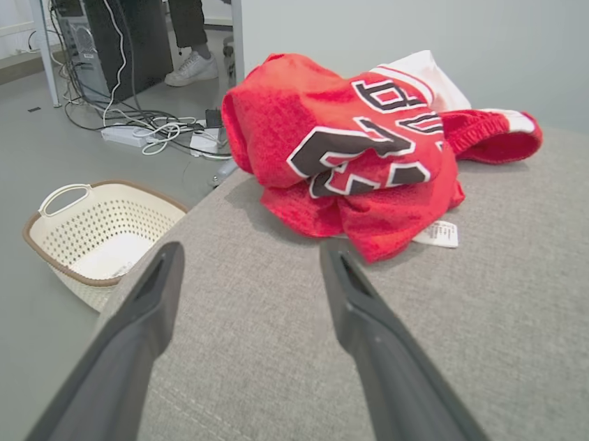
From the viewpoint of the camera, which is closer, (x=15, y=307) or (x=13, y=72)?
(x=15, y=307)

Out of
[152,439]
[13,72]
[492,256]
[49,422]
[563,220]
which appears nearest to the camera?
[49,422]

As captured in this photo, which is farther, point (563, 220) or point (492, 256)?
point (563, 220)

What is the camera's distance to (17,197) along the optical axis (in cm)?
99.2

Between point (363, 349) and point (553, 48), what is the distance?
0.756 meters

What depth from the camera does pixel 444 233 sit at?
25.5 centimetres

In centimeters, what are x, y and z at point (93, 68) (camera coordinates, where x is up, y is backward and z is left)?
(69.6, -146.2, 91.4)

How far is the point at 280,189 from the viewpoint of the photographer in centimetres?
25.1

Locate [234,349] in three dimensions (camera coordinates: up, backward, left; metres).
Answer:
(-0.077, -0.199, 0.036)

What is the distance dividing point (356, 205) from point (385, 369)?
0.163 m

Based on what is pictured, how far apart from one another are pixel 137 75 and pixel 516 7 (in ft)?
5.245

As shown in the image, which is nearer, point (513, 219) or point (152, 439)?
point (152, 439)

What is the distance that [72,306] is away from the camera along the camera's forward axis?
0.674 meters

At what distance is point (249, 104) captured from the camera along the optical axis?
9.46 inches

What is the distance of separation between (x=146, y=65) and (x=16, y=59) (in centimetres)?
89.6

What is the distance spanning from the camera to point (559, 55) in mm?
612

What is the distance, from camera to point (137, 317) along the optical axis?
0.072m

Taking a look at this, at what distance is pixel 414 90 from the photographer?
275 mm

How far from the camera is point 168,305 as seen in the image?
82 mm

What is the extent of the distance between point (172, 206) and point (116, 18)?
117.5 centimetres

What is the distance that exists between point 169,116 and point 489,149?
139.7 centimetres

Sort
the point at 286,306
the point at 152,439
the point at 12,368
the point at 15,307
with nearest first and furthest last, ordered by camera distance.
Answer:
the point at 152,439 < the point at 286,306 < the point at 12,368 < the point at 15,307

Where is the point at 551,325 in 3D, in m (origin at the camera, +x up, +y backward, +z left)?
(-0.059, -0.200, -0.144)
